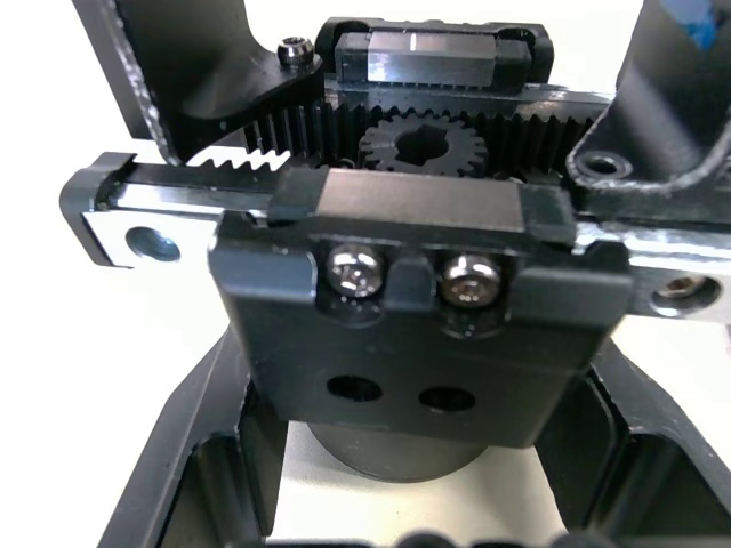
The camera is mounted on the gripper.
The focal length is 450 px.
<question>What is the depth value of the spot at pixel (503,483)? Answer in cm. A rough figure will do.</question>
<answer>Around 9 centimetres.</answer>
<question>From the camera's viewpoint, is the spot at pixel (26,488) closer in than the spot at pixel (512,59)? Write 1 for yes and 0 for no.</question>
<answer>0</answer>
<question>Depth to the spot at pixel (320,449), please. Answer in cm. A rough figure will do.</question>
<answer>Around 9 centimetres.</answer>
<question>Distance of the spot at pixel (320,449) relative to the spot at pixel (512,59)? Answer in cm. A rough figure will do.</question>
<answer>Around 8 centimetres.</answer>
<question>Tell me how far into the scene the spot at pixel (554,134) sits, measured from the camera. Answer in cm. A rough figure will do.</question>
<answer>Around 6 centimetres.</answer>
